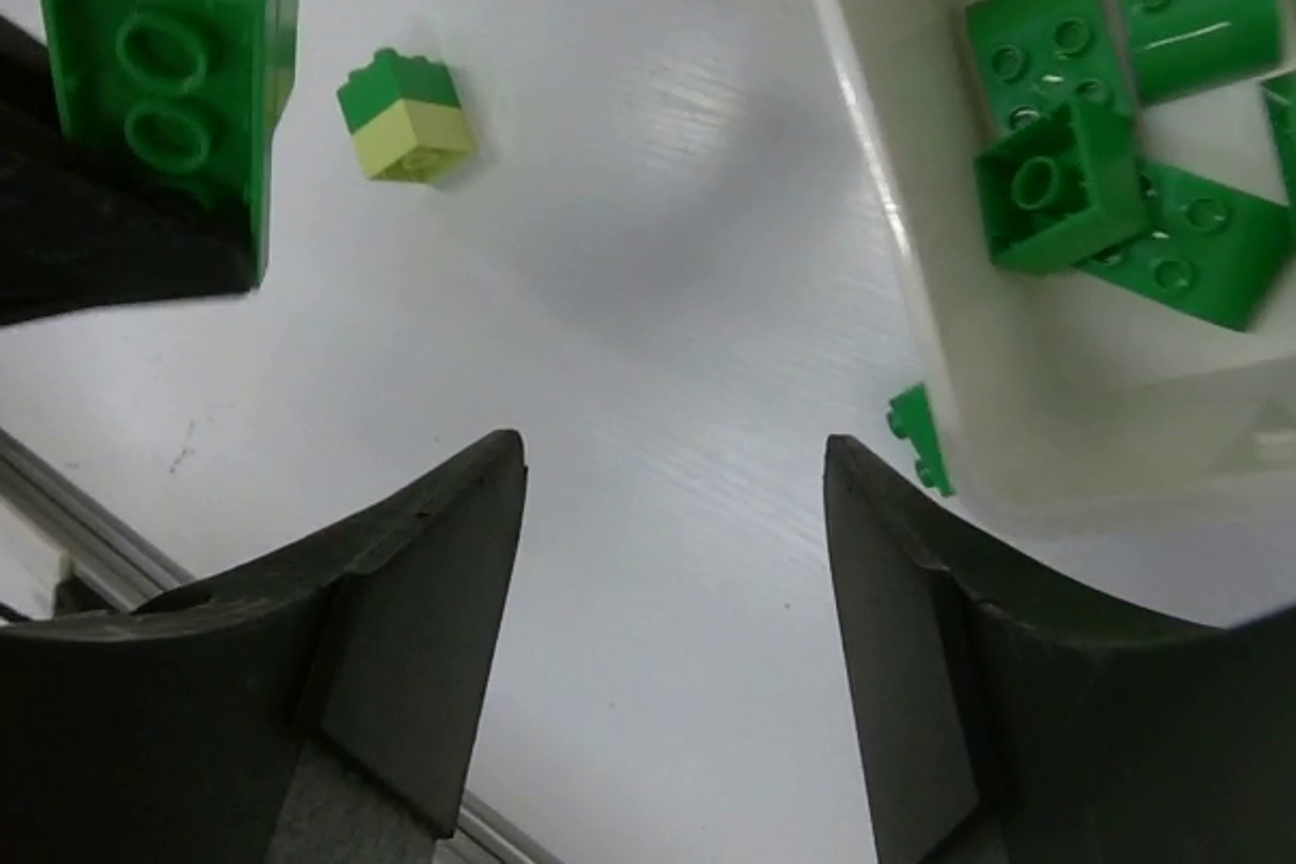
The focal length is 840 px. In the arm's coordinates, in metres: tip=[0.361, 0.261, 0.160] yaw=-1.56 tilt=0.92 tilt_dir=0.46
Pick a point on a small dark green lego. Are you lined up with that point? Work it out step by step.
Small dark green lego: at (1038, 35)
Going straight down, the gripper lands at: (898, 378)
Error right in the image ~ 0.044 m
Error up in the image ~ 0.094 m
Image right, in the arm's axes = (cos(yaw), sin(yaw)) = (cos(-1.56), sin(-1.56)) = (0.011, -1.000)
Image up, in the arm's axes = (-sin(yaw), cos(yaw)) = (1.000, 0.011)
Move = error right * image right + error up * image up = 0.044 * (0.011, -1.000) + 0.094 * (1.000, 0.011) = (0.094, -0.043) m
Goal = tip + move = (0.361, 0.261) + (0.094, -0.043) = (0.455, 0.218) m
Distance to move = sqrt(0.094**2 + (-0.043)**2) = 0.103 m
Lined up (within 0.02 m)? 0.103 >= 0.02, so no
